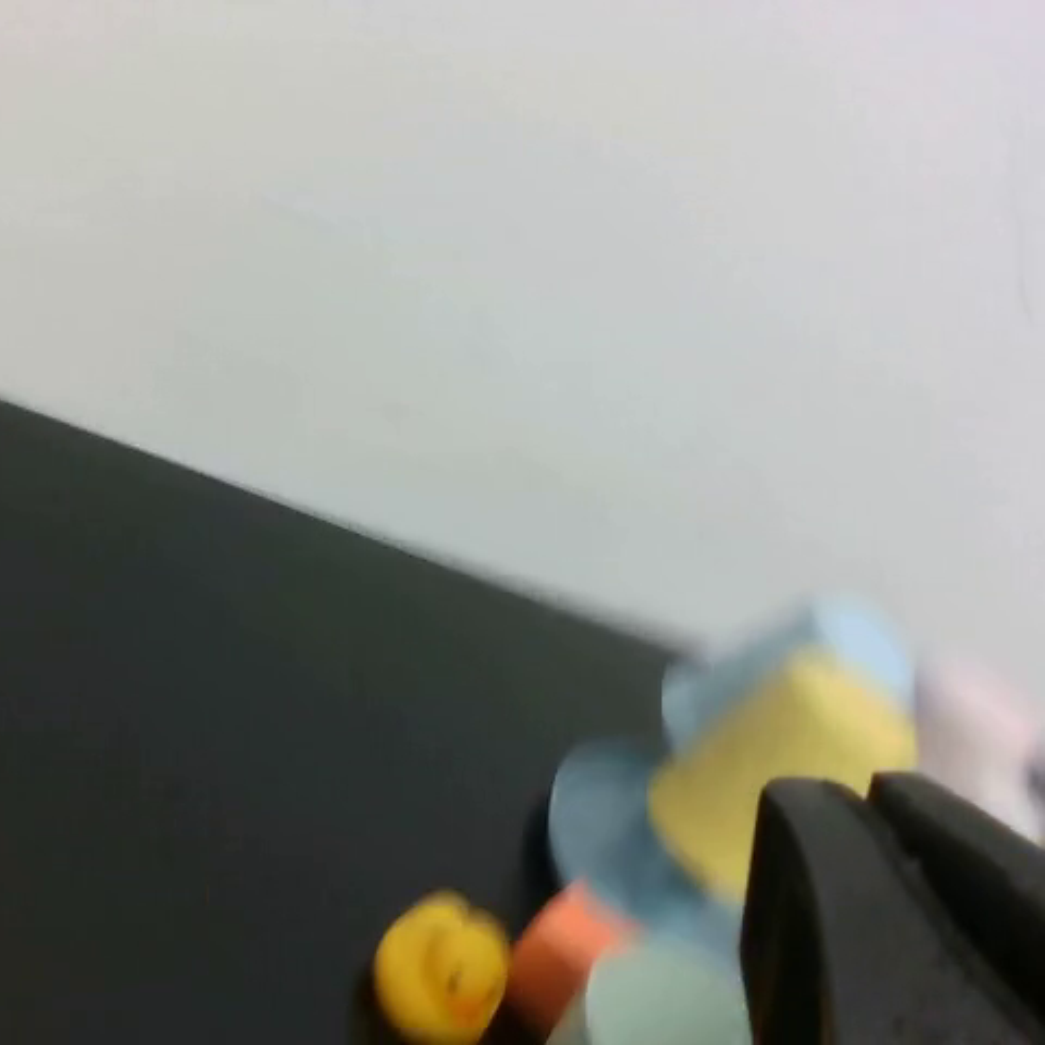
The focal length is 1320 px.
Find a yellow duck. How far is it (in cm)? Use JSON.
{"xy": [443, 956], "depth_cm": 48.0}
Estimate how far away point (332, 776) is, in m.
0.593
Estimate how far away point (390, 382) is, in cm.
73.0
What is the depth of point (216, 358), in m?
0.701
